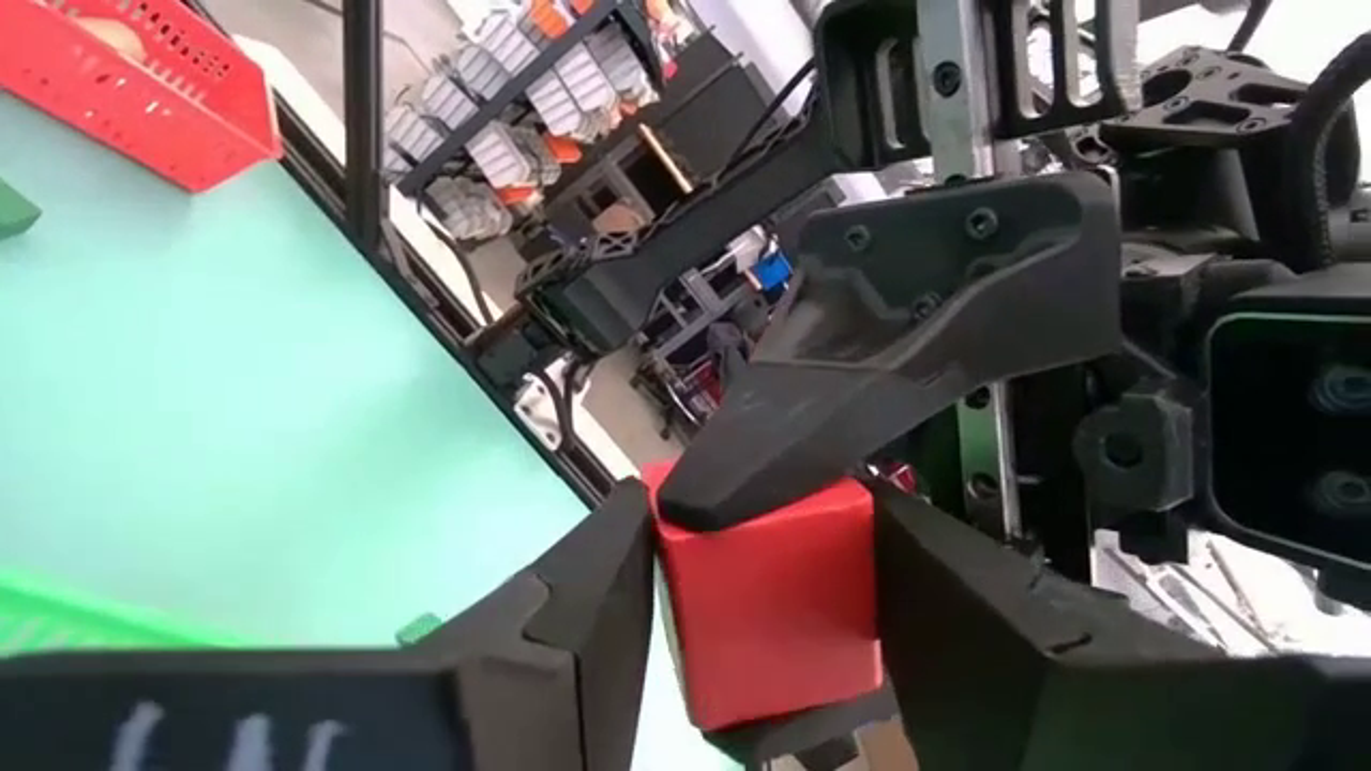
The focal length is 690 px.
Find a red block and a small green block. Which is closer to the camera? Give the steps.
Red block: pixel (767, 579), depth ≈ 8.8 cm
Small green block: pixel (22, 213), depth ≈ 28.3 cm
Depths: 8.8 < 28.3
Closer: red block
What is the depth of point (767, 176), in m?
0.484
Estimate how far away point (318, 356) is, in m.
0.405
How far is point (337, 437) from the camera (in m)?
0.376
